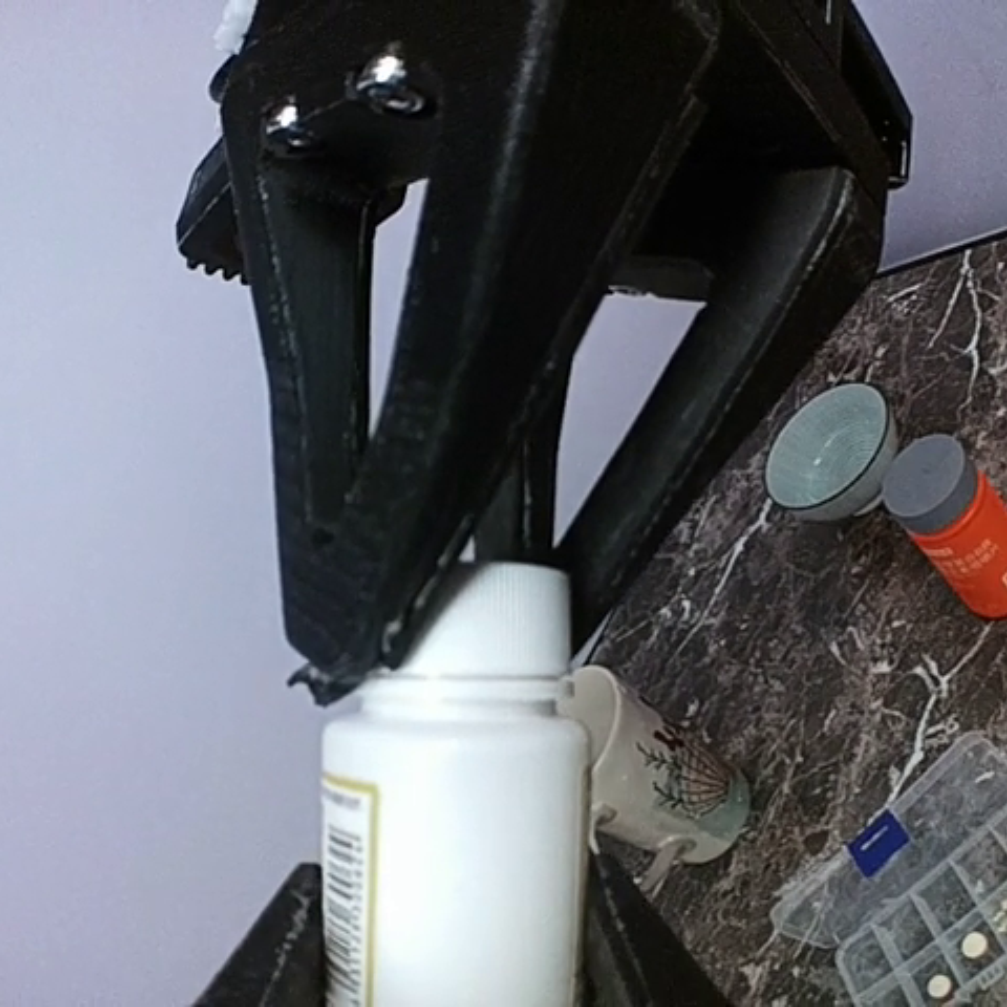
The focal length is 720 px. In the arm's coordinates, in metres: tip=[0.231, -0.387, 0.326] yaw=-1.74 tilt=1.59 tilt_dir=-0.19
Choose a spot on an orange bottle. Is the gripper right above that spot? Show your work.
Orange bottle: pixel (945, 502)
Going straight down, the gripper lands: below the image
Gap right in the image: about 0.131 m
Gap up in the image: about 0.201 m
Image right, in the arm's axes = (cos(yaw), sin(yaw)) = (cos(-1.74), sin(-1.74)) = (-0.168, -0.986)
Image up, in the arm's axes = (-sin(yaw), cos(yaw)) = (0.986, -0.168)
Move = gap right * image right + gap up * image up = 0.131 * (-0.168, -0.986) + 0.201 * (0.986, -0.168) = (0.176, -0.163) m
Target = tip + move = (0.231, -0.387) + (0.176, -0.163) = (0.407, -0.550) m
Length of the move = sqrt(0.176^2 + (-0.163)^2) = 0.240 m
Lined up (within 0.02 m)? 0.240 >= 0.02, so no
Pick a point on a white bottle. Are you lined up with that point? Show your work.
White bottle: pixel (454, 777)
Going straight down, the gripper lands: below the image
Gap right in the image: about 0.024 m
Gap up in the image: about -0.008 m, after correcting for the viewing angle (in raw pixels, the point is above the landing spot)
Image right, in the arm's axes = (cos(yaw), sin(yaw)) = (cos(-1.74), sin(-1.74)) = (-0.168, -0.986)
Image up, in the arm's axes = (-sin(yaw), cos(yaw)) = (0.986, -0.168)
Move = gap right * image right + gap up * image up = 0.024 * (-0.168, -0.986) + (-0.008) * (0.986, -0.168) = (-0.012, -0.022) m
Target = tip + move = (0.231, -0.387) + (-0.012, -0.022) = (0.219, -0.409) m
Length of the move = sqrt((-0.012)^2 + (-0.022)^2) = 0.025 m
Lined up (within 0.02 m)? 0.025 >= 0.02, so no
